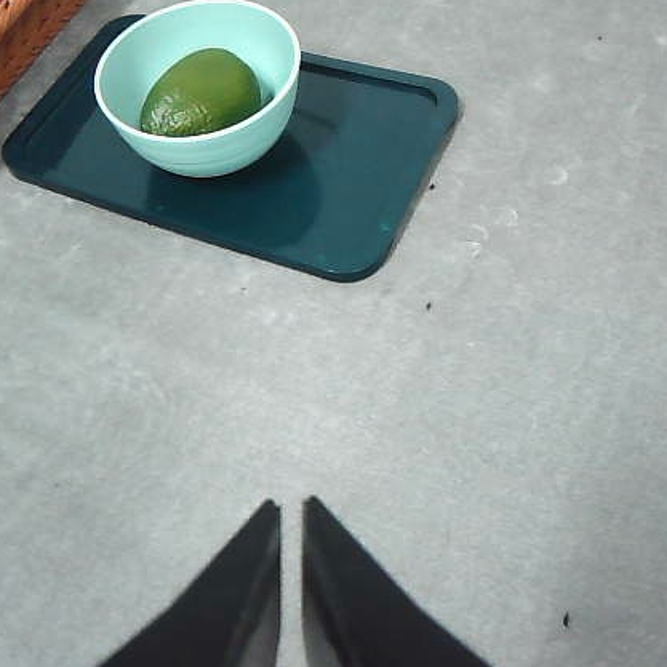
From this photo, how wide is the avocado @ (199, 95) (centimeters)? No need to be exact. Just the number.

7

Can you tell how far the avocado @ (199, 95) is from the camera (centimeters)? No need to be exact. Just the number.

41

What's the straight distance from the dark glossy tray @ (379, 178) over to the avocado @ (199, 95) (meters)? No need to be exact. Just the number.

0.12

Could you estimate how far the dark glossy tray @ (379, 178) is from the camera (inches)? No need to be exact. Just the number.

17

